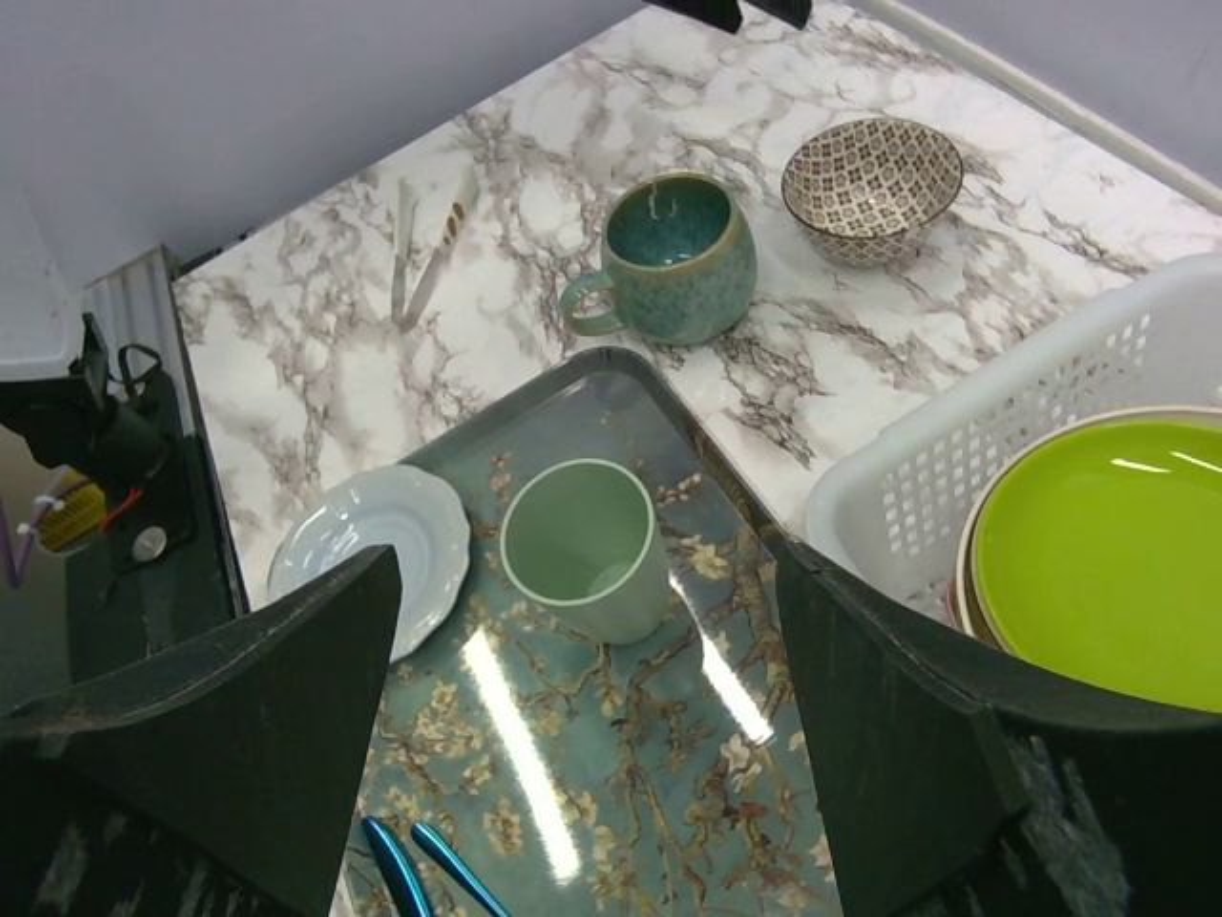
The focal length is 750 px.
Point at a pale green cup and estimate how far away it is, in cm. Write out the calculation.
Position in the image: (583, 553)
Opposite edges: (560, 465), (604, 641)
Span in pixels = √((604 − 560)² + (641 − 465)²) = 181 px
Actual span ≈ 9.7 cm
Depth = focal length × actual span / span in pixels = 750 × 9.7 / 181 = 40.2 cm
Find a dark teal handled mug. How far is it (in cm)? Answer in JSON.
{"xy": [680, 268], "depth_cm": 47.4}
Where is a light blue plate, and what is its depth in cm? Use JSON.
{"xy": [401, 507], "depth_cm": 51.6}
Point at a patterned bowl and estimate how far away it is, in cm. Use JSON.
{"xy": [867, 186], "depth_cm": 55.6}
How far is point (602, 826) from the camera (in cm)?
39.5
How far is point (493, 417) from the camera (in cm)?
54.5
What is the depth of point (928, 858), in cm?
7.7
